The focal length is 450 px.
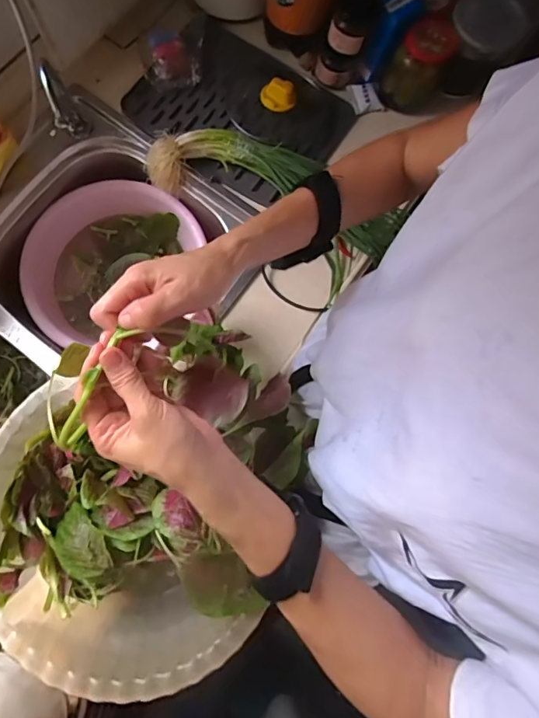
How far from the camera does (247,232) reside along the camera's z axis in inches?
14.15

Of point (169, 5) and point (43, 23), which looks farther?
point (169, 5)

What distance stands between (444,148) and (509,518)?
310 millimetres

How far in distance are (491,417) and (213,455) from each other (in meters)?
0.178

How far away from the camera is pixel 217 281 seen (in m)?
0.346

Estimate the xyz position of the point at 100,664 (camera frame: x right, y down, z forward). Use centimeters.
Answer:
(-17.2, 30.0, 47.9)

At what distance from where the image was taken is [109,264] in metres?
0.731

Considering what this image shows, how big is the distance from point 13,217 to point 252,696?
0.893 m

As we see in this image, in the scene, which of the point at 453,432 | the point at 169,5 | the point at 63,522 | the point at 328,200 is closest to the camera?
the point at 453,432

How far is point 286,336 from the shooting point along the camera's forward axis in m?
0.642

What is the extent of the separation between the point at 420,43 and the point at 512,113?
1.417 feet

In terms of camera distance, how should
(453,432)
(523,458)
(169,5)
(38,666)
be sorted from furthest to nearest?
(169,5) > (38,666) > (453,432) > (523,458)

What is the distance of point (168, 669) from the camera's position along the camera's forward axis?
478mm

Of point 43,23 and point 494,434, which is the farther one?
point 43,23

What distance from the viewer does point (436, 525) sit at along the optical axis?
0.270 m

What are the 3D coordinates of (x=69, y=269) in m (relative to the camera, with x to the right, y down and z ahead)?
(-0.338, -0.153, 0.711)

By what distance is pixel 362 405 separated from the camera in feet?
1.172

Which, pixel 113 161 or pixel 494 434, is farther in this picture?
pixel 113 161

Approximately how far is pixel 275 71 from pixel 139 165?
25.9 centimetres

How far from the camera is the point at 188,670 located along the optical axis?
473 mm

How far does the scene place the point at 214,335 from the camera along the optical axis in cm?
50.5

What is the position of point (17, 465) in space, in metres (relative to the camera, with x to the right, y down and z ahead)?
(-0.280, 0.114, 0.489)

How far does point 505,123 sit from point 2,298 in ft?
2.063
